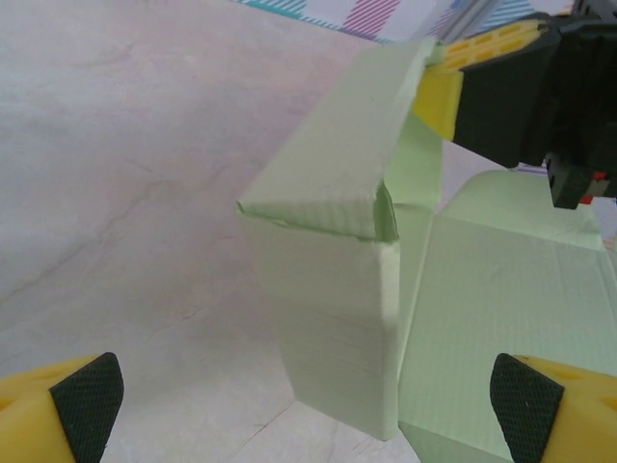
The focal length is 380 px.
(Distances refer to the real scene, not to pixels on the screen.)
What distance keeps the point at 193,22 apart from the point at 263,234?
38.8 cm

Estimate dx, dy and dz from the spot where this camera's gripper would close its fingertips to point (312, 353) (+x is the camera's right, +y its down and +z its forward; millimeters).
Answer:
(3, 7, 41)

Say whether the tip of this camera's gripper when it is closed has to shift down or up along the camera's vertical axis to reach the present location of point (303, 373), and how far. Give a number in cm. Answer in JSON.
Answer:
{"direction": "down", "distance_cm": 2.0}

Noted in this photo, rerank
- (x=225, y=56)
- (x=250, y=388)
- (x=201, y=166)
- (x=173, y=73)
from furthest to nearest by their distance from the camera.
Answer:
1. (x=225, y=56)
2. (x=173, y=73)
3. (x=201, y=166)
4. (x=250, y=388)

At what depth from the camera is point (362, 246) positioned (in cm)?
8.9

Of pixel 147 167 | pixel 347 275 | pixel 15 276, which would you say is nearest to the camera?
pixel 347 275

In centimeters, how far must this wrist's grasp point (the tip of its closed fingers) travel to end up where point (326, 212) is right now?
4.0

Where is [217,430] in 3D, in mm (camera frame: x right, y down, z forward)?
(-48, 111, 211)

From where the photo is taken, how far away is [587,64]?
0.157 metres

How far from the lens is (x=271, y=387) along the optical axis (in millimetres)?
240

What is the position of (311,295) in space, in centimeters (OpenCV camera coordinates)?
(0.3, 1.8, 11.2)

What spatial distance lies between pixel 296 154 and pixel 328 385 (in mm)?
87

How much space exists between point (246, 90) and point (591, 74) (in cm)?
30.2

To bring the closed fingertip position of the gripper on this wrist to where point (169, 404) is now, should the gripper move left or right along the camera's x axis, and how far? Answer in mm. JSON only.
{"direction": "left", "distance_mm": 74}

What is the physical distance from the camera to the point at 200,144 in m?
0.316

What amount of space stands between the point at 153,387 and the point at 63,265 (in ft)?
0.284

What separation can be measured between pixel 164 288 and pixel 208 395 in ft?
0.231

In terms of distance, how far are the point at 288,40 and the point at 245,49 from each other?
0.090m

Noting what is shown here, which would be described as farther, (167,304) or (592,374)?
(167,304)

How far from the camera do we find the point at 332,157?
0.108 metres

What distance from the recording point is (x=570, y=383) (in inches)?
2.85

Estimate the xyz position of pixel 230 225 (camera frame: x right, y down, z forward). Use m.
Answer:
(-0.055, -0.006, 0.289)

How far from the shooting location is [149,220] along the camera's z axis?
0.257 m

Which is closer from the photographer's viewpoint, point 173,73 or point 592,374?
point 592,374

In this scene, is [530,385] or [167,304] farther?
[167,304]

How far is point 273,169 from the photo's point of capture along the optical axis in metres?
0.112

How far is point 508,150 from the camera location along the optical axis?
0.183m
